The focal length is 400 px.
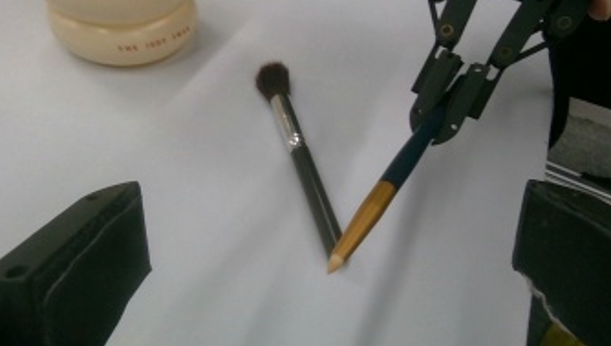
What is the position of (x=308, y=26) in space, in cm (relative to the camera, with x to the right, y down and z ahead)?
(0.2, -12.6, 33.9)

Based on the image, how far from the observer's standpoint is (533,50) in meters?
0.173

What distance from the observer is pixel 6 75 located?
251mm

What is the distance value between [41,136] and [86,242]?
0.658 ft

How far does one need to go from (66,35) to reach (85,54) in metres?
0.015

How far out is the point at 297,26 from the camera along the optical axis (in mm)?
336

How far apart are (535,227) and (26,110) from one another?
0.271m

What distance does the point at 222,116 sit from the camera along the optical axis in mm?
259

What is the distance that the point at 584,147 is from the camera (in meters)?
1.179

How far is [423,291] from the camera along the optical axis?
0.673 ft

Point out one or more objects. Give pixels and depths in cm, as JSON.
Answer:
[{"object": "black makeup brush", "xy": [302, 160], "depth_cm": 23.3}, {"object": "pot", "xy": [116, 8], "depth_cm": 23.3}]

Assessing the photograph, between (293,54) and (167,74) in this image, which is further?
(293,54)

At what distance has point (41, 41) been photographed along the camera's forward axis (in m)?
0.276

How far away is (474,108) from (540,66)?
0.767 ft

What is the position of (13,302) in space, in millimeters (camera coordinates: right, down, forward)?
(-42, 19, 55)

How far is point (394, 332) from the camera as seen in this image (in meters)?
0.190

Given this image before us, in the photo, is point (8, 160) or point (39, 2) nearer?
point (8, 160)

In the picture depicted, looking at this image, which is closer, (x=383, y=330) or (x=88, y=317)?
(x=88, y=317)
